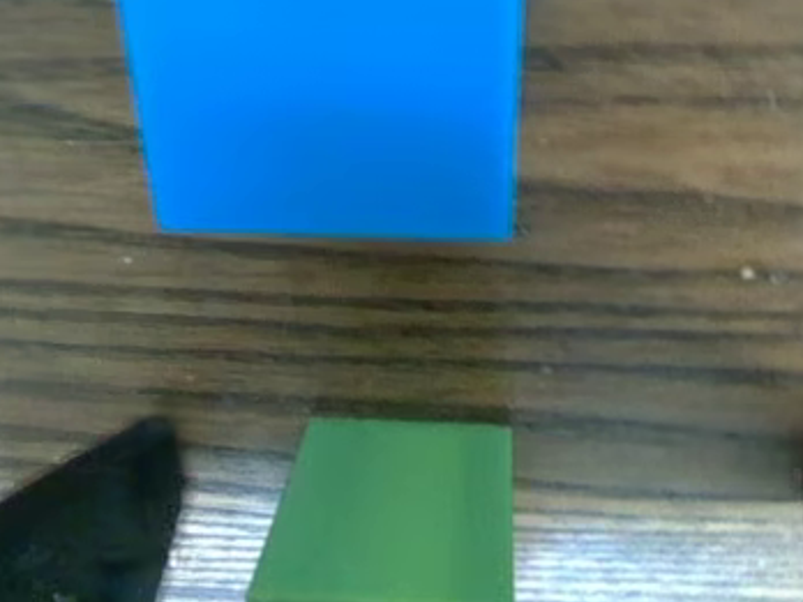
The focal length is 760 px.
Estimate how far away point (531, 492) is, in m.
0.100
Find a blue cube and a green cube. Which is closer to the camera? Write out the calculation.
Blue cube: pixel (310, 35), depth ≈ 4.9 cm
Green cube: pixel (379, 520), depth ≈ 8.0 cm
Depths: 4.9 < 8.0
Closer to the camera: blue cube
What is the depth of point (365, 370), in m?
0.092
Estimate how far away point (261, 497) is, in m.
0.101
